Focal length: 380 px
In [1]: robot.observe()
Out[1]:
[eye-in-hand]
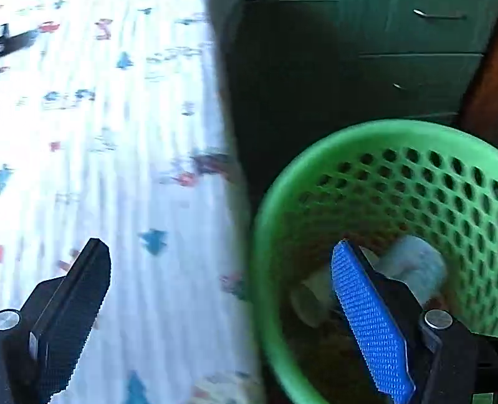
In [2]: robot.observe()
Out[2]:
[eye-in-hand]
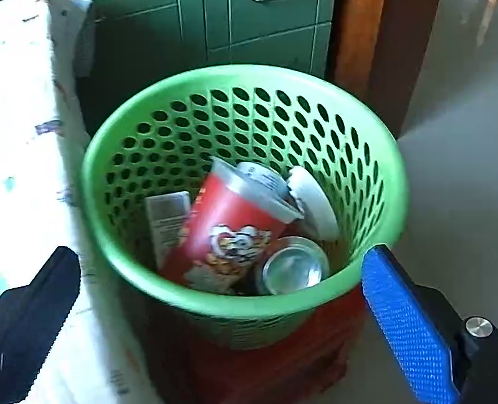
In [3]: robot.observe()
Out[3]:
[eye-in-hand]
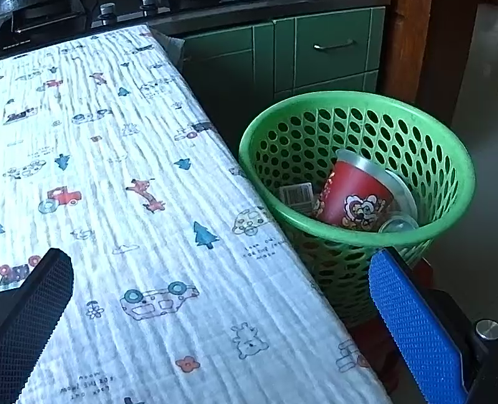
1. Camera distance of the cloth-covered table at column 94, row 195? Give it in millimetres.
roughly 344mm
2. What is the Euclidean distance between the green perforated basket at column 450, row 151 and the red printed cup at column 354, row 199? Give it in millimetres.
roughly 155mm
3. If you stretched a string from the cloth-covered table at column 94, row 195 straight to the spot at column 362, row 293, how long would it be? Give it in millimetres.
roughly 319mm
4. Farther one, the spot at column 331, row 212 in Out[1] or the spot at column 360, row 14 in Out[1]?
the spot at column 360, row 14 in Out[1]
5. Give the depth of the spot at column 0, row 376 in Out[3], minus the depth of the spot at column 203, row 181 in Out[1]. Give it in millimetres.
-190mm
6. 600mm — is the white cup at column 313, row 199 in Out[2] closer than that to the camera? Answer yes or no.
yes
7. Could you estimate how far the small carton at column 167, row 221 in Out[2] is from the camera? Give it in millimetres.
roughly 351mm
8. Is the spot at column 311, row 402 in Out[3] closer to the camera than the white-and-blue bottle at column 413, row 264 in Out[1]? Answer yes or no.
yes
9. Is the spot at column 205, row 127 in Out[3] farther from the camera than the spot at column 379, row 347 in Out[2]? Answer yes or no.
no
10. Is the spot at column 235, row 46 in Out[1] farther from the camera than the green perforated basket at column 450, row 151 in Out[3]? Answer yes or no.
yes
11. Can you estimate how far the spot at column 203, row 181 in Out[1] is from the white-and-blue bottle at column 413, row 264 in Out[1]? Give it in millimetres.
roughly 216mm
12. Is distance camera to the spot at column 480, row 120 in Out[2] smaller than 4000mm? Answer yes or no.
yes
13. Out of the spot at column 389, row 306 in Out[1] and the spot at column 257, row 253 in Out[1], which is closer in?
the spot at column 389, row 306 in Out[1]
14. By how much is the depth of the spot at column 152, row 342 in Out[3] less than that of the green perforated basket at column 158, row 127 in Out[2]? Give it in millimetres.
143mm
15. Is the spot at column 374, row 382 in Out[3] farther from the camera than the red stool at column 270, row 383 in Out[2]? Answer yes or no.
no
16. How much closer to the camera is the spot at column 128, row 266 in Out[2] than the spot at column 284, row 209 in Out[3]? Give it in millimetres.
103mm
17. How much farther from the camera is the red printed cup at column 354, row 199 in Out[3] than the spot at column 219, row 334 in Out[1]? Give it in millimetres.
185mm
